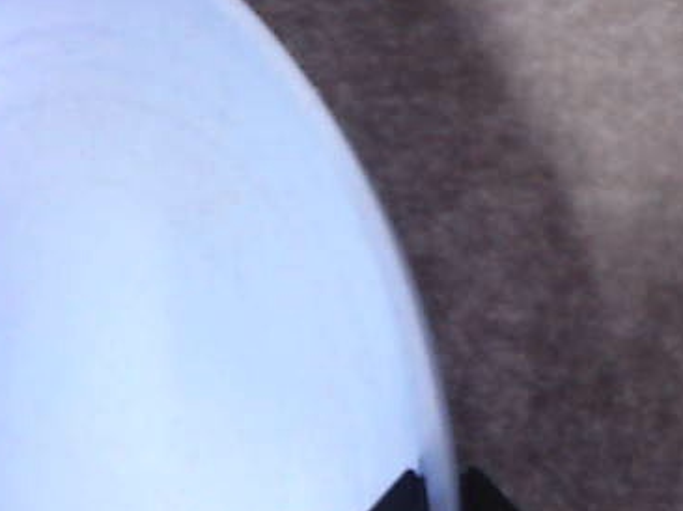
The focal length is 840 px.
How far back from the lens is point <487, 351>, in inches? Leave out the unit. 5.1
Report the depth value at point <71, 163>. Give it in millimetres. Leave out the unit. 173
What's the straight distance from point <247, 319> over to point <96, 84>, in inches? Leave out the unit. 2.1
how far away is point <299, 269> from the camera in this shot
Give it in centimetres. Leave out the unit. 14.1
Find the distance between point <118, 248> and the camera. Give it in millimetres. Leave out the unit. 168
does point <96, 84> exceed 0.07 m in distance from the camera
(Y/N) Y
